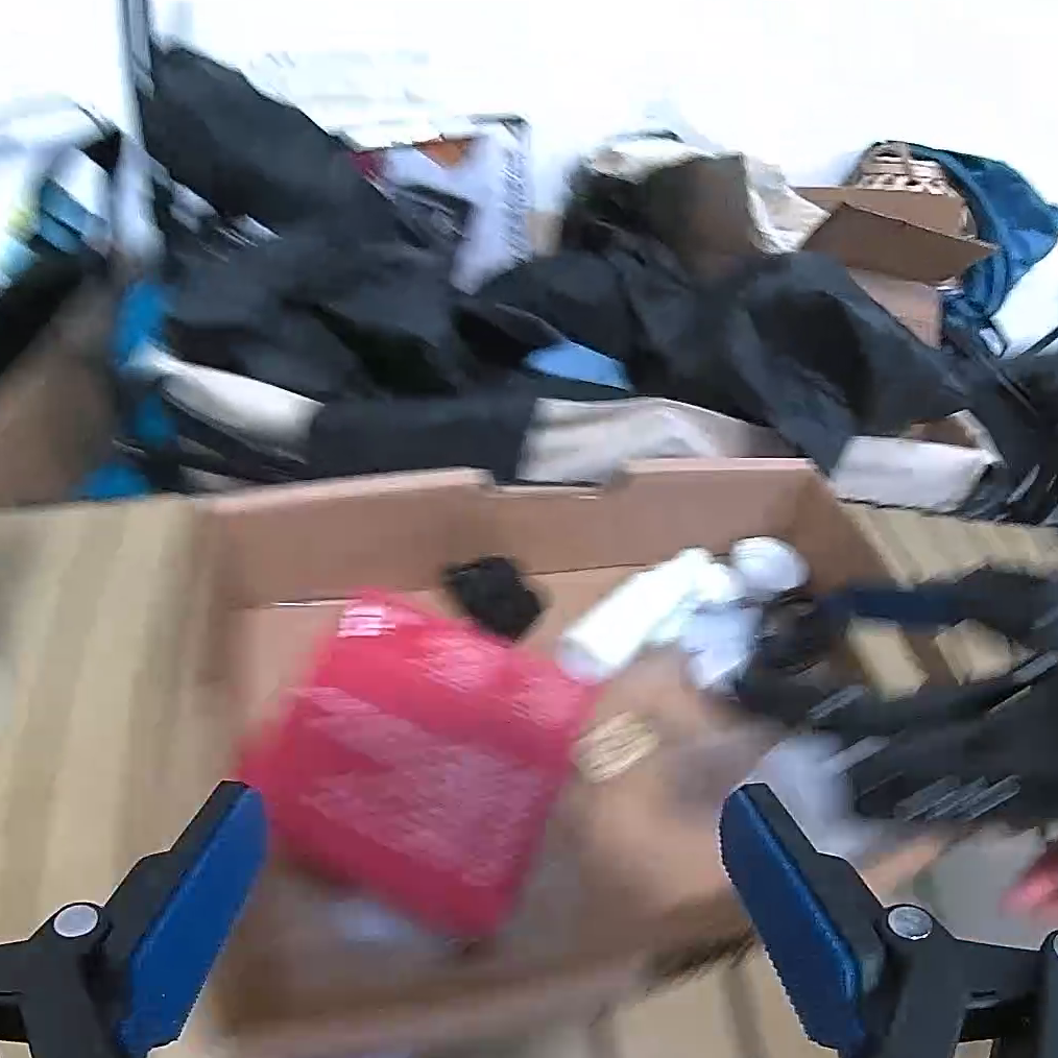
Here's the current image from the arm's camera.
(1) How wide do my fingers need to spread to hold the red box?
Solution: 99 mm.
